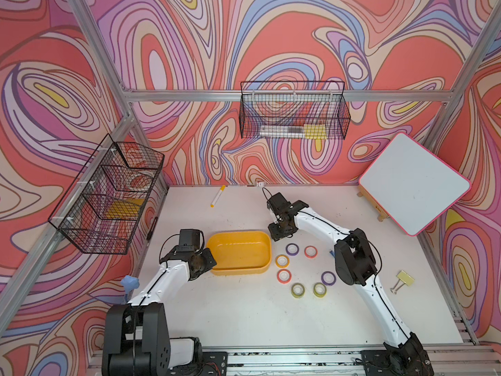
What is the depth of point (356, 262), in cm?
65.3
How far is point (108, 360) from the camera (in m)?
0.418
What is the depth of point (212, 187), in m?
1.241
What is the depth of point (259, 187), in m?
1.216
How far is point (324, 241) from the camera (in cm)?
70.2
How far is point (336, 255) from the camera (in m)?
0.638
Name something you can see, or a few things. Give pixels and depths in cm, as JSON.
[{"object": "blue cloth", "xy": [130, 283], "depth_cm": 67.0}, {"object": "yellow item in left basket", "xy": [125, 208], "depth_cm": 72.5}, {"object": "orange tape roll", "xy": [282, 260], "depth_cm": 97.2}]
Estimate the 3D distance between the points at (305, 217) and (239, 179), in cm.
58.5
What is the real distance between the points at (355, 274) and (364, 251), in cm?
6.4
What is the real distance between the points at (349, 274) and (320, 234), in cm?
13.1
